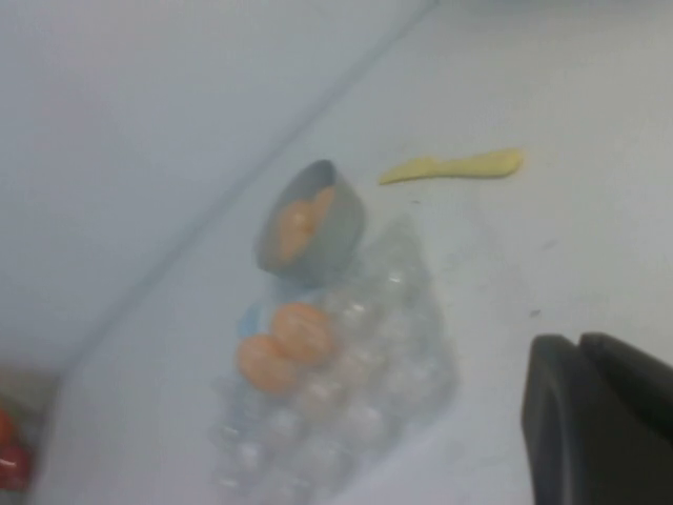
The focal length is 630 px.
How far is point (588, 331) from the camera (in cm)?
31.4
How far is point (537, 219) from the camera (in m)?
0.386
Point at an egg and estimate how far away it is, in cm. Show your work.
Position in the image: (300, 326)
Endpoints: (294, 302), (310, 364)
Apparent size = sqrt((310 - 294)^2 + (364 - 302)^2) = 64 px
Physical size: about 5.0 cm
Distance from the camera = focal length * physical size / apparent size = 630 * 5.0 / 64 = 49.2 cm
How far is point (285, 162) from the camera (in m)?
0.812
